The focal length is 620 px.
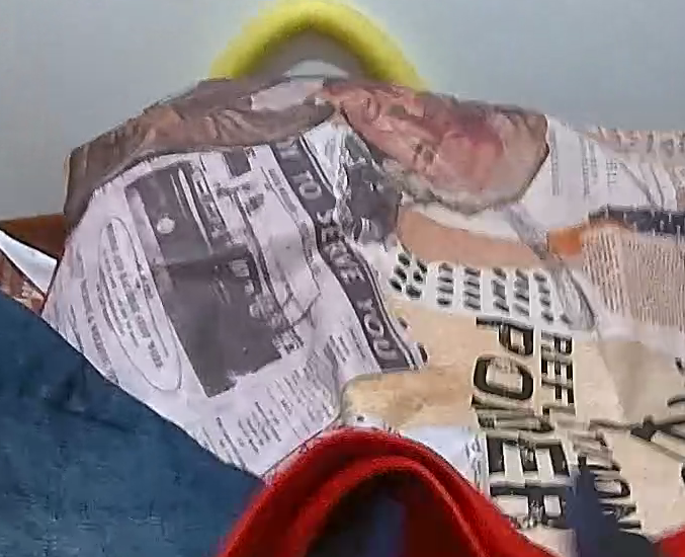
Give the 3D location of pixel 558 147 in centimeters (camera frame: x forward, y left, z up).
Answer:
(50.1, -17.9, 11.5)

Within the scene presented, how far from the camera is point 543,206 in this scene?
1.549 feet

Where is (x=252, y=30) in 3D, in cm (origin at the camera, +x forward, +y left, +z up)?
(109.9, 18.5, 45.9)

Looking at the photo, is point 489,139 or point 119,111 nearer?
point 489,139

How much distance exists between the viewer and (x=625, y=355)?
0.38 metres

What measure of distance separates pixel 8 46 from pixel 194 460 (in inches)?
47.67

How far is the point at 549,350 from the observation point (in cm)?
39.1

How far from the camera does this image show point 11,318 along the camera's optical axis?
222 mm

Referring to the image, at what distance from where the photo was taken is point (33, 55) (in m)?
1.12

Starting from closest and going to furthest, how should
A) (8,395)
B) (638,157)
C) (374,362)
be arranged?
(8,395) < (374,362) < (638,157)

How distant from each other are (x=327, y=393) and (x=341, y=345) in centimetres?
3.3

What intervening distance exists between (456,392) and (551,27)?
3.246 ft

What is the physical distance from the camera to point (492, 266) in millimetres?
433

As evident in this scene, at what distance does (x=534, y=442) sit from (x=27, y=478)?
24.2cm

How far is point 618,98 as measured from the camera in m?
1.18

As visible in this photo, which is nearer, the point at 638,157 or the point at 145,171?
the point at 145,171

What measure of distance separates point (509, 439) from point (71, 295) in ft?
0.90

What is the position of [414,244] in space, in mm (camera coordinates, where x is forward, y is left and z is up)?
(434, -50, 24)

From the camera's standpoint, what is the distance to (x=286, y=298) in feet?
1.25

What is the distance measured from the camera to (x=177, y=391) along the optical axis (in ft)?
1.11

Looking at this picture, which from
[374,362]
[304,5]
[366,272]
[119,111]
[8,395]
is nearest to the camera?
[8,395]

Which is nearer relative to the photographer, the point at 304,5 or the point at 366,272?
the point at 366,272

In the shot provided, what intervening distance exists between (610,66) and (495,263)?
3.048 ft
